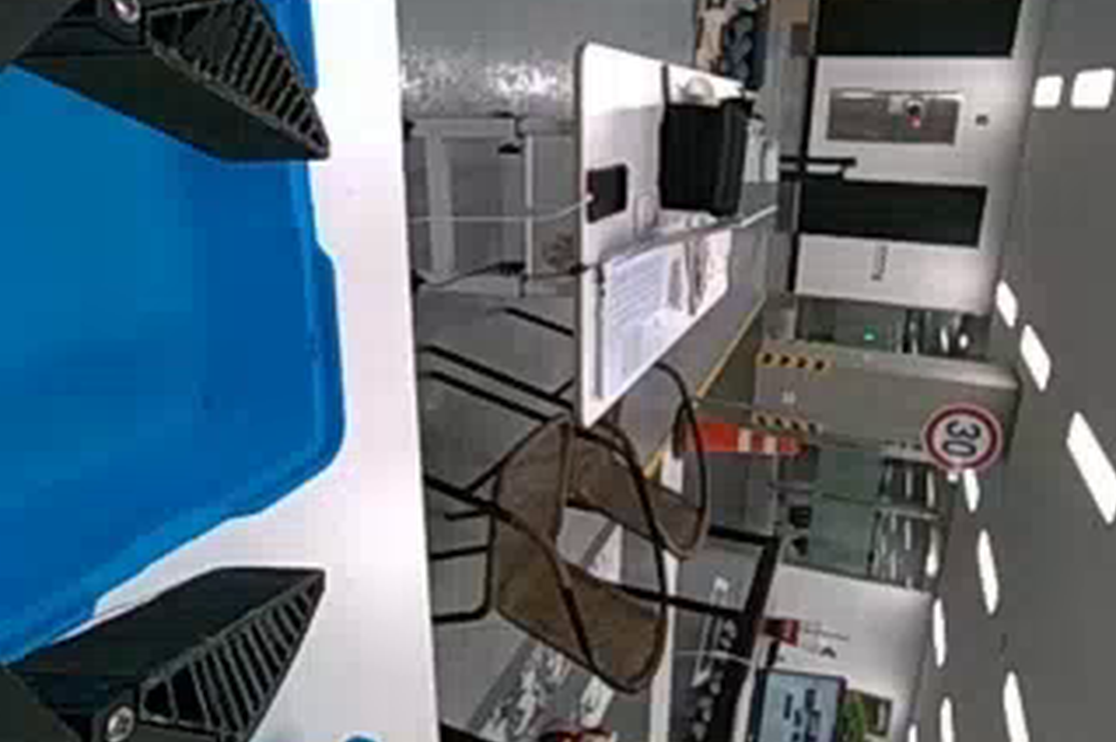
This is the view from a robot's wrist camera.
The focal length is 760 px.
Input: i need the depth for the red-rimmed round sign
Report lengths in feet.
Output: 16
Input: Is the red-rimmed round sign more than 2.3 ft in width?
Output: Nope
